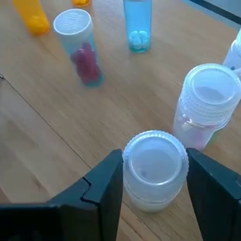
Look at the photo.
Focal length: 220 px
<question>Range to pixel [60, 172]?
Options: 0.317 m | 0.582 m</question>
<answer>0.317 m</answer>
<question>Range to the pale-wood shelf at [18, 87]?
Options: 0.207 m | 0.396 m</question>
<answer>0.207 m</answer>
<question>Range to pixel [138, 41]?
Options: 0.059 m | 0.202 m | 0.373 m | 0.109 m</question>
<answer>0.202 m</answer>
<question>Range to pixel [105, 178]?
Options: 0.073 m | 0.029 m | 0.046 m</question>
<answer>0.073 m</answer>
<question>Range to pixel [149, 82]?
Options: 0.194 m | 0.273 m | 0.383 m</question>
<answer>0.194 m</answer>
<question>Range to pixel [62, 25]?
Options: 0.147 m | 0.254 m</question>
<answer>0.147 m</answer>
